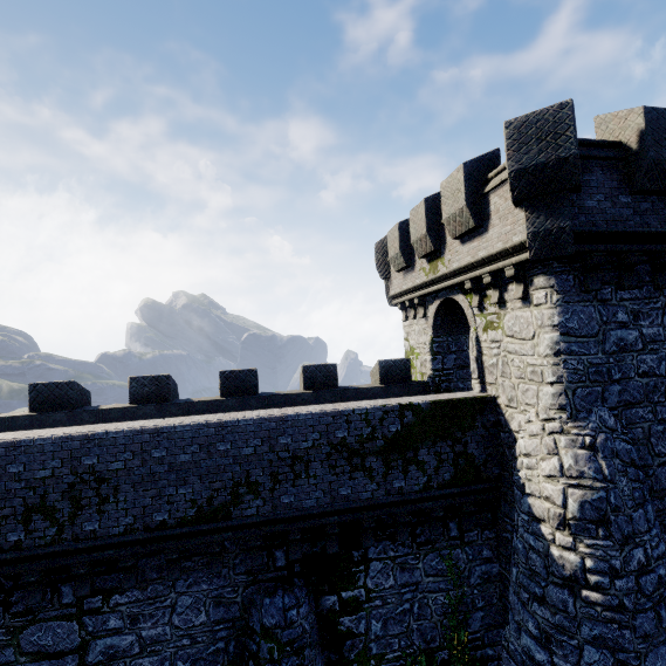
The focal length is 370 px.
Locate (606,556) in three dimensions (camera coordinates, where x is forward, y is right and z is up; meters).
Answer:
(7.76, 5.66, -4.60)

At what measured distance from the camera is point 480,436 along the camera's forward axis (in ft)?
35.4

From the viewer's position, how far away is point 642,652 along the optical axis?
7.49 meters

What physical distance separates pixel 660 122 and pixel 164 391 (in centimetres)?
1564

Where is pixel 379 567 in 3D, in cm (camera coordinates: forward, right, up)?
(1062, 132, -651)

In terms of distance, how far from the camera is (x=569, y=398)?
848 cm

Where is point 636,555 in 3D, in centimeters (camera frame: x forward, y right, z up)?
(773, 626, -458)

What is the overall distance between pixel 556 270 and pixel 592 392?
2.91 metres

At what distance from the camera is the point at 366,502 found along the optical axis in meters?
10.1

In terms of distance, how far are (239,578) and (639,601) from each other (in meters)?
9.01

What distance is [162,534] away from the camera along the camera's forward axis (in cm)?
913

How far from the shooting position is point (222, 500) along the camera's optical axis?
9466 millimetres

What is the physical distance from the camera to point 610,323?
28.4 ft

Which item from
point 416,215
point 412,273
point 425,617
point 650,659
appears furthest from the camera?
point 412,273

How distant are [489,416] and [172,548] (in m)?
9.01

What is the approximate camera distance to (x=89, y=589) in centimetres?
916

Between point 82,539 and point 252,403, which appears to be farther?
point 252,403

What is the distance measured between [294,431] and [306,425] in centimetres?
33

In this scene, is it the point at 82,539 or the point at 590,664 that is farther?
the point at 82,539

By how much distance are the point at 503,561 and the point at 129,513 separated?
10.2 m

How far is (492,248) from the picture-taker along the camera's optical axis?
987 cm

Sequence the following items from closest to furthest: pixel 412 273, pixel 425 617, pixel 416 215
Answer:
pixel 425 617
pixel 416 215
pixel 412 273

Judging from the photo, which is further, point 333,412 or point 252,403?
point 252,403
